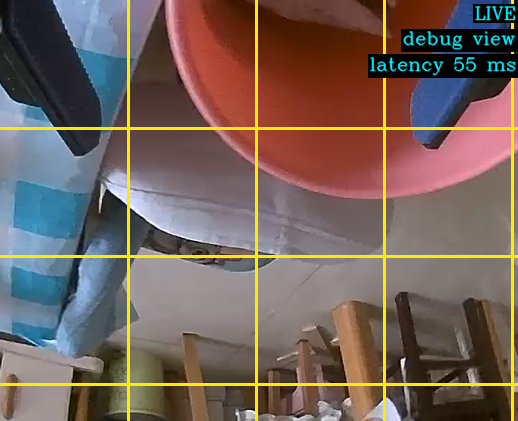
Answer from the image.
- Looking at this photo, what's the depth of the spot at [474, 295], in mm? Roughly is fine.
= 1430
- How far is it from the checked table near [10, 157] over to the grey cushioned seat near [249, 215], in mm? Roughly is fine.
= 173
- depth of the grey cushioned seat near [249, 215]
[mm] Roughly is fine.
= 321
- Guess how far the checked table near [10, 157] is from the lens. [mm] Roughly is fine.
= 262
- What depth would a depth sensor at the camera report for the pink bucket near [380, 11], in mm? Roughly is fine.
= 293
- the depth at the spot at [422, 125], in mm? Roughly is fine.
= 107
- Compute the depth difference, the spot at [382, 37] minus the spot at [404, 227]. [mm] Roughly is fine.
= -811
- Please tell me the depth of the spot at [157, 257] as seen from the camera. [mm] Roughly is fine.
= 1104
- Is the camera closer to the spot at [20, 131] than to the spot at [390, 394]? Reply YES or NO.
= YES
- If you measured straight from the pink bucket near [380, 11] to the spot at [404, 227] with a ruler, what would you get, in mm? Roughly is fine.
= 881
